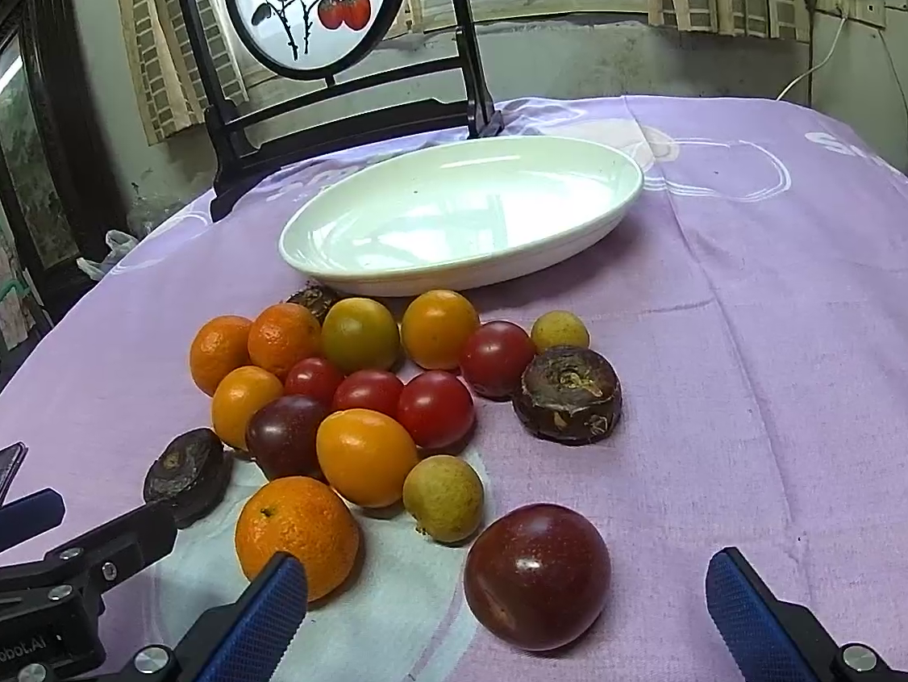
the orange @ (297, 537) or the dark red plum @ (537, 577) farther away: the orange
width (the dark red plum @ (537, 577)): 39 millimetres
